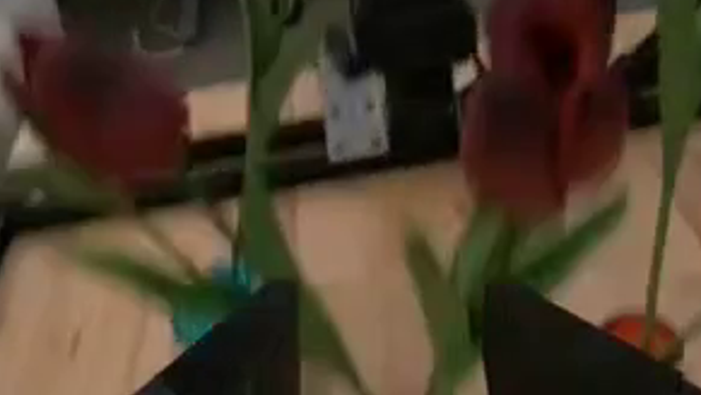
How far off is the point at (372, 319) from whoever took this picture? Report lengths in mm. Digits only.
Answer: 532
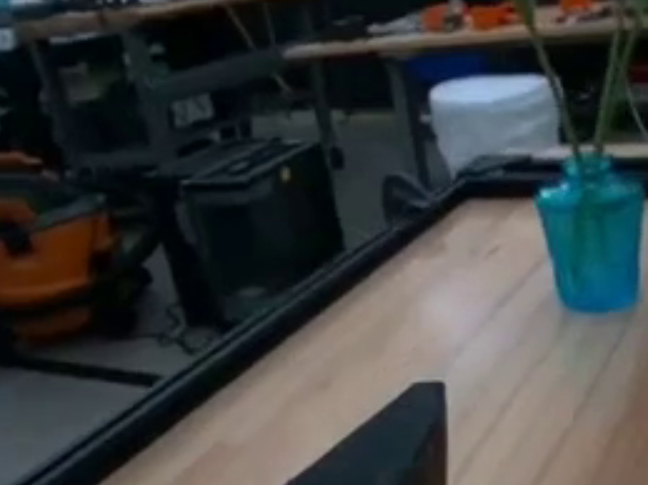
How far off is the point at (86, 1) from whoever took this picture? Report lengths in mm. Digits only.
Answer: 4014
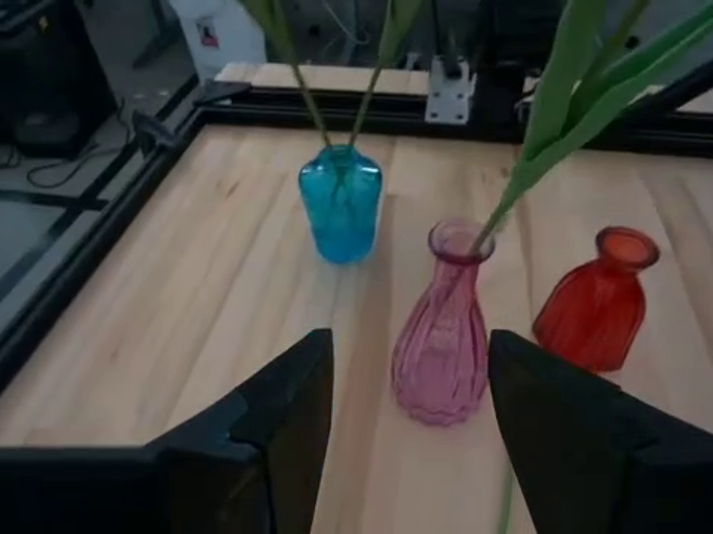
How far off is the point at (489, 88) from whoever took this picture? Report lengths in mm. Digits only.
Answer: 541
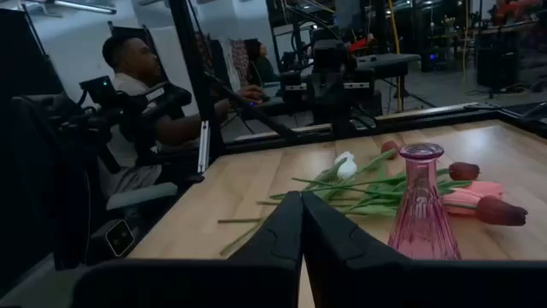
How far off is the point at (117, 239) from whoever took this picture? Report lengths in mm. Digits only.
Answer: 414
